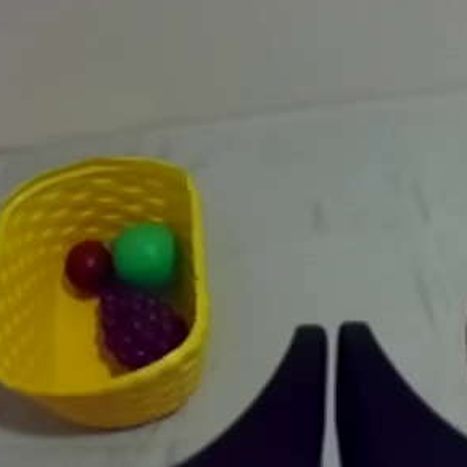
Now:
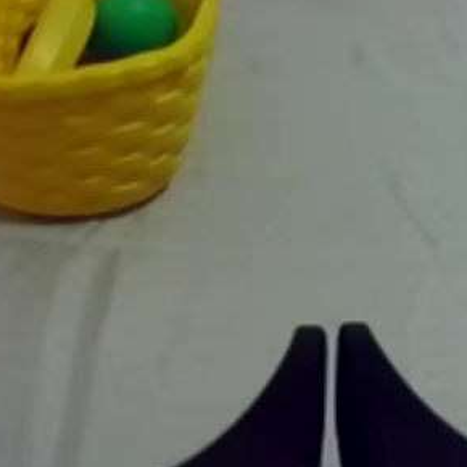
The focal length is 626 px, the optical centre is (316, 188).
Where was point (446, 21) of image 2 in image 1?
[388, 153]
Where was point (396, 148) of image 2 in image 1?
[358, 312]
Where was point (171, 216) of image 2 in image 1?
[206, 406]
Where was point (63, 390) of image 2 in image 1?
out of view
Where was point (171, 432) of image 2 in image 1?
out of view
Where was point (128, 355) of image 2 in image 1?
out of view
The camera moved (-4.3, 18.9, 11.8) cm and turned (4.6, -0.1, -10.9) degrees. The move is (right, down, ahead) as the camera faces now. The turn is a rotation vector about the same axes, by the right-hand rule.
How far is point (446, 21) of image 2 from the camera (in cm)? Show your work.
Match in image 1: (388, 153)
Lens distortion: too large to triangulate
Depth ~ 56.4 cm
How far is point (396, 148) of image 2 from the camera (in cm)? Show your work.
Match in image 1: (358, 312)
Lens distortion: small
Corrected for the turn = (358, 312) rotated by (-4.6, 0.1, 10.9) degrees = (330, 371)
Disparity in y = 371 - 148 = 223 px
Pixels from centre = 371 - 188 = 183 px
Depth = (focal length * move down - pixels from centre * move ahead) / disparity = (626 * 18.9 - 183 * 11.8) / 223 = (11831.4 - 2159.4) / 223 = 9672 / 223 = 43.4 cm
